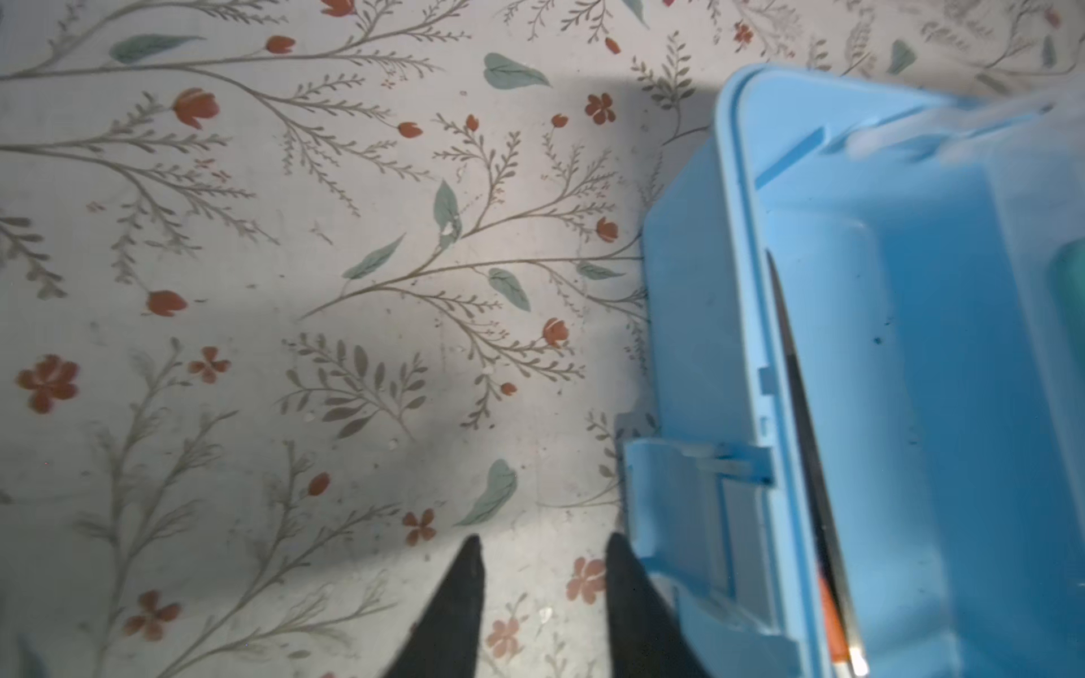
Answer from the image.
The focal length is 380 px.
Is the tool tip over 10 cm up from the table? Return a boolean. False
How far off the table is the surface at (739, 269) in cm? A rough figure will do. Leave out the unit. 7
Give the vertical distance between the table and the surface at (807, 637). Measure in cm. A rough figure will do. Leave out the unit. 7
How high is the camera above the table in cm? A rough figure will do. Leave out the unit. 16
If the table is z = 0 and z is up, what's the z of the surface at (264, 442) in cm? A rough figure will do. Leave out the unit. 0
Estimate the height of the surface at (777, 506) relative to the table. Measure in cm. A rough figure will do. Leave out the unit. 7
